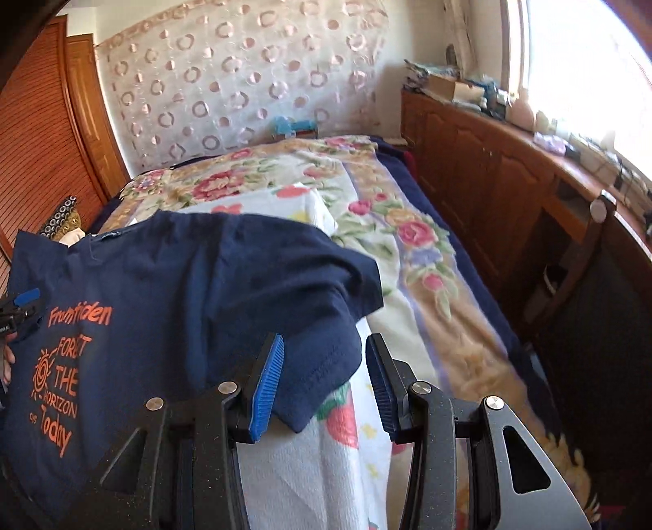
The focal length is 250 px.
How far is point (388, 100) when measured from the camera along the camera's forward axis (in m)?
1.643

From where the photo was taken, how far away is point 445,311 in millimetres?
442

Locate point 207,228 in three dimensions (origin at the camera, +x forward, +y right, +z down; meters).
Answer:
(0.236, -0.120, -0.052)

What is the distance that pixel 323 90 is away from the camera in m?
1.546

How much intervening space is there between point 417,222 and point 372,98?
162.0 cm

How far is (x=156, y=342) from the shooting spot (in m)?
0.157

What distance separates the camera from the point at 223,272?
0.632 ft

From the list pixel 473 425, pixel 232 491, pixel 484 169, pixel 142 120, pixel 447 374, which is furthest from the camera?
pixel 142 120

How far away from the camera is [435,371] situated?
1.193ft

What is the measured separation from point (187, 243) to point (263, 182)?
2.400 ft

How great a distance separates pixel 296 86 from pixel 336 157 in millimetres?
1090

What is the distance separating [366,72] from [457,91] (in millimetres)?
782

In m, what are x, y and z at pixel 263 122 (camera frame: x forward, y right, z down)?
(1.666, -0.485, -1.221)

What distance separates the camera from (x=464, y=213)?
1304mm

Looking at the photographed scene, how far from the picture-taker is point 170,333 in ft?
0.528

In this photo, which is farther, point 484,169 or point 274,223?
point 484,169

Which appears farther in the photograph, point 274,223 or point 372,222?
point 372,222
